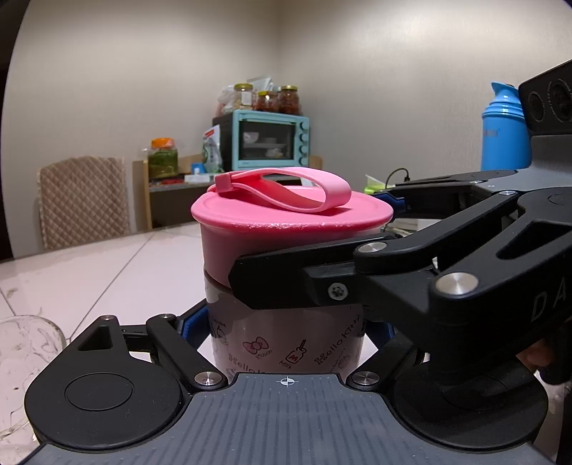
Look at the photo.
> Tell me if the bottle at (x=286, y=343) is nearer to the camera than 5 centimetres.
Nope
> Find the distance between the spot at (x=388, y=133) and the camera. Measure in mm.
About 1029 millimetres
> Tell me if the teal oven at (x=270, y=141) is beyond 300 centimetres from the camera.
Nope
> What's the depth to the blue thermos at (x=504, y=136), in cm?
About 34.0 centimetres
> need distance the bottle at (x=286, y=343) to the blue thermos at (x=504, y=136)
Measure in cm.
About 51.3 centimetres
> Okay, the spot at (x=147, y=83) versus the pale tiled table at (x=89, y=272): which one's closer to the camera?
The pale tiled table at (x=89, y=272)
